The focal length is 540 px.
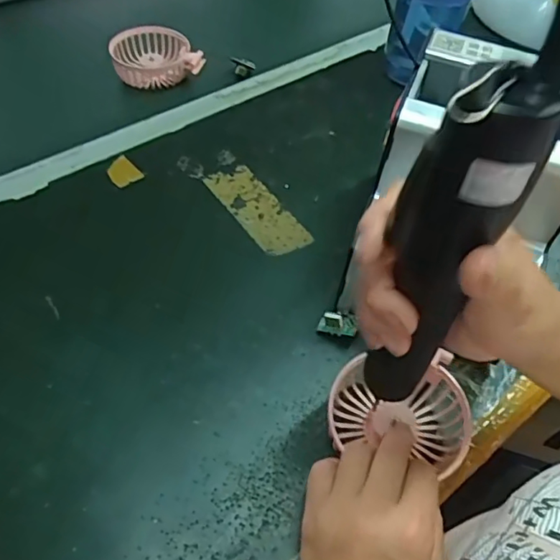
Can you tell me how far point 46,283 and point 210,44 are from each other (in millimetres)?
937

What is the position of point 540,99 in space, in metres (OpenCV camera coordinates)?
(0.081, -0.056, 0.169)

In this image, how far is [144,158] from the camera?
0.501 m

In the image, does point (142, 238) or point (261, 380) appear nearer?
point (261, 380)

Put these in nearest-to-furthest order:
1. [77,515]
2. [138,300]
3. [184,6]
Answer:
[77,515], [138,300], [184,6]

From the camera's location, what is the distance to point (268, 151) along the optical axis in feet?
1.706

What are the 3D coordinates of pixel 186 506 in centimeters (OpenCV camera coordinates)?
(-5.7, 13.9, 33.1)

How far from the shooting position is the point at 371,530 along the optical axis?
0.269 meters

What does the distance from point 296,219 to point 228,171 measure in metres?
0.083

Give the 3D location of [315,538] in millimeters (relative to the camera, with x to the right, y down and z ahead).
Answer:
(19, 138, 289)

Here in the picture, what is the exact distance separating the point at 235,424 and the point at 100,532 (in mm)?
102

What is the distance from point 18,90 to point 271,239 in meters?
0.859

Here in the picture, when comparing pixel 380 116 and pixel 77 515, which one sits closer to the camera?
pixel 77 515

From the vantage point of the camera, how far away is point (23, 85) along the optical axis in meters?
1.065

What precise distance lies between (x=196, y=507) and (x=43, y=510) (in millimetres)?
90

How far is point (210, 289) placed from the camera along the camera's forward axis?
1.404 ft

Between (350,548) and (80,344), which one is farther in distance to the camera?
(80,344)

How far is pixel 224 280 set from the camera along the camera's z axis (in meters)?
0.433

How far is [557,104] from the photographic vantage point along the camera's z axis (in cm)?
16.7

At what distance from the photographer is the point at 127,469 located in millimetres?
340

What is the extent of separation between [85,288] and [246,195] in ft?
0.528

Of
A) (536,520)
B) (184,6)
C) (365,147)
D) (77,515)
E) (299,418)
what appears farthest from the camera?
(184,6)

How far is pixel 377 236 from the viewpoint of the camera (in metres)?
0.232
